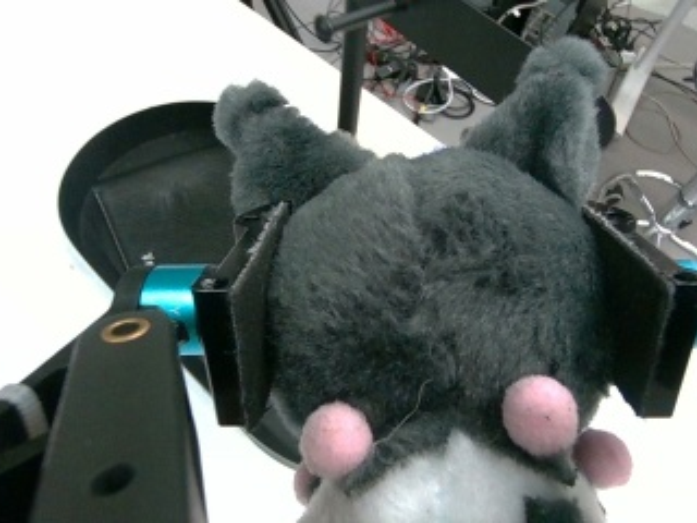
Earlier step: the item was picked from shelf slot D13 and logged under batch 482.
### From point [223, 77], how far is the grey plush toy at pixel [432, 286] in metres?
That's roughly 0.390 metres.

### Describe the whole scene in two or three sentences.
A gripper with black jaws and teal metallic parts holds a dark grey plush toy with two ear-like points, pink pom-poms and a white patch. Below it are a white table and a black tray-like container with a dark flat item inside. In the background, tangled cables lie on the floor near some dark equipment.

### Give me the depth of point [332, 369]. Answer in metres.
Roughly 0.082 metres from the viewpoint.

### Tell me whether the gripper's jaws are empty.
No, they're holding something.

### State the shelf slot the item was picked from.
Slot D13

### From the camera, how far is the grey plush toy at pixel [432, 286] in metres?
Approximately 0.081 metres.

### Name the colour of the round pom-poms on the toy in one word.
Pink

